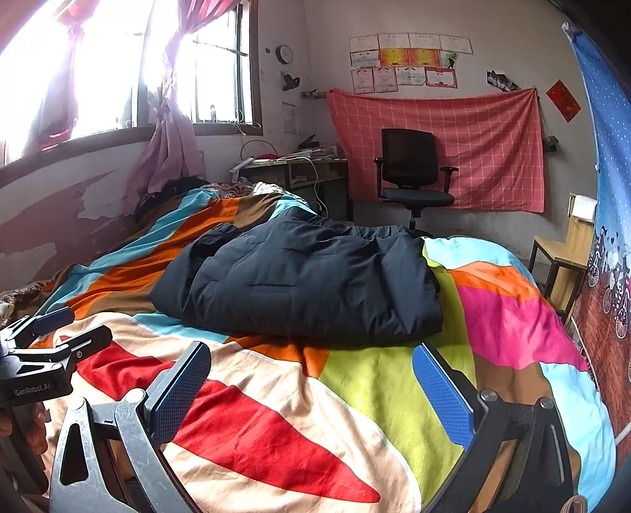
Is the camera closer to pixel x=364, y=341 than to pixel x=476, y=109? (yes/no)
Yes.
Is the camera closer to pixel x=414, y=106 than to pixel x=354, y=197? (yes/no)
Yes.
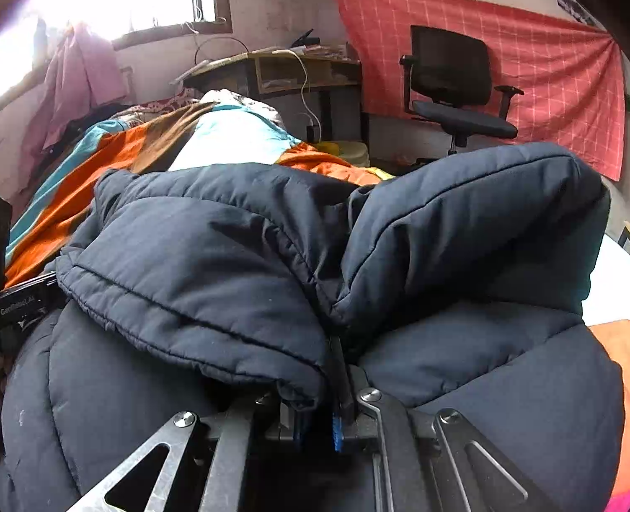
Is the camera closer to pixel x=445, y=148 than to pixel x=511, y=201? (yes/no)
No.
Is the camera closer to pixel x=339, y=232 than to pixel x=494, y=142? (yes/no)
Yes.
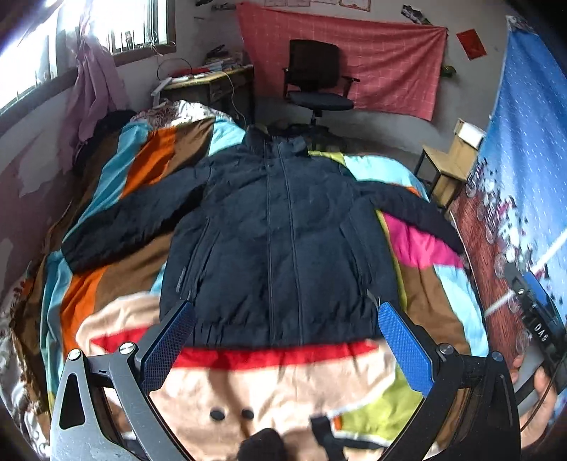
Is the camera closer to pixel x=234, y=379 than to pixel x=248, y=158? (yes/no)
Yes.
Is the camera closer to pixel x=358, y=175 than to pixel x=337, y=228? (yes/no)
No.
